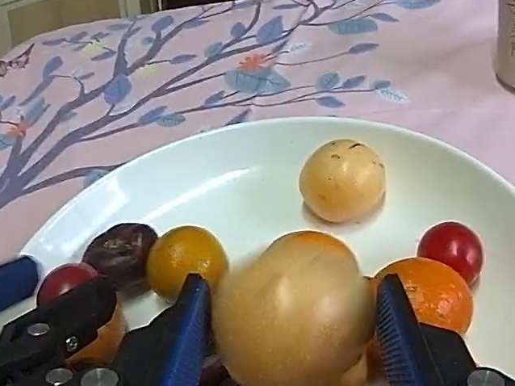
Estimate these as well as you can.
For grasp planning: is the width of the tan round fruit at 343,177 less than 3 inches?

Yes

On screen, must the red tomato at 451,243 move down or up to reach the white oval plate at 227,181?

Up

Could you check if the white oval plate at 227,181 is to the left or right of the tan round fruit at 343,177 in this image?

Left

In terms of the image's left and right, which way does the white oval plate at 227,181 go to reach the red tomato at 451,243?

Right

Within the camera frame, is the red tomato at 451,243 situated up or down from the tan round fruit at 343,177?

Down

